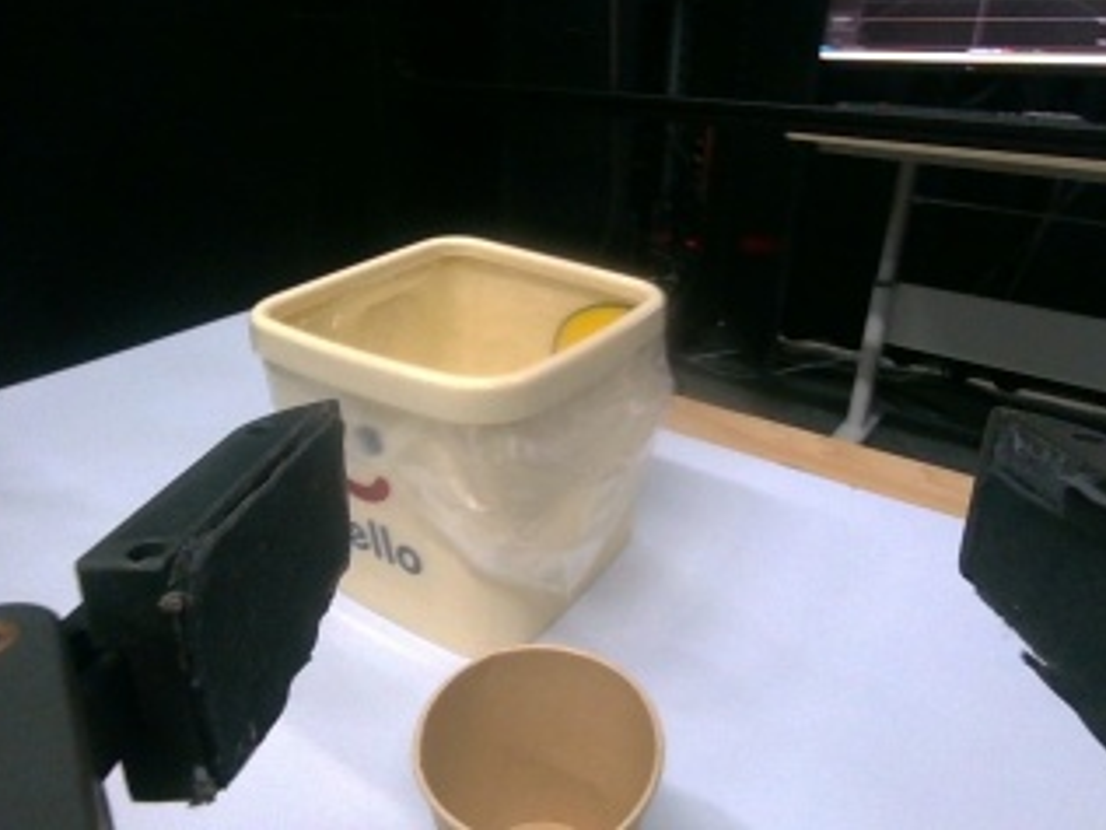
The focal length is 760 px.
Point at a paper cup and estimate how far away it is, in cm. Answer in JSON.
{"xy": [540, 740], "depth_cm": 26.7}
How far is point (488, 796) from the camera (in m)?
0.27
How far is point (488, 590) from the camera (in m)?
0.34
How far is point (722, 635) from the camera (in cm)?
37.7
